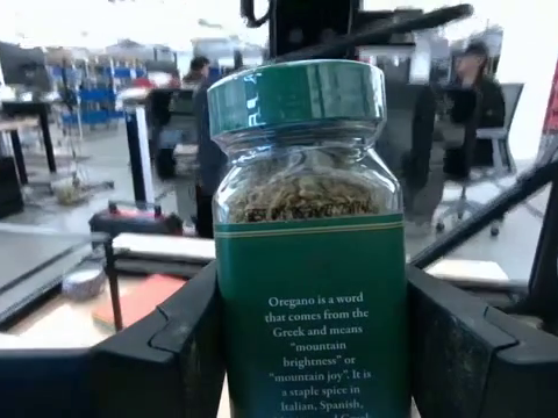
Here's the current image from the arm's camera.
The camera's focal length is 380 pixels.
Question: Say which is more distant from the camera: the spot at pixel (99, 199) or the spot at pixel (466, 262).
Answer: the spot at pixel (99, 199)

Question: Which has the larger distance to the camera, the green-lidded oregano jar at (303, 232) or the spot at pixel (506, 229)?
Answer: the spot at pixel (506, 229)

Question: How far does the spot at pixel (330, 366) lie from the point of view of this shot (inches)?
Answer: about 3.2 in

Question: Give the depth of the spot at pixel (298, 282) relative to the camera. (in inches)
Answer: about 3.2 in

Question: Is the spot at pixel (167, 281) in front of the spot at pixel (381, 379), as seen from the camera? Write 1 for yes and 0 for no.
Answer: 0

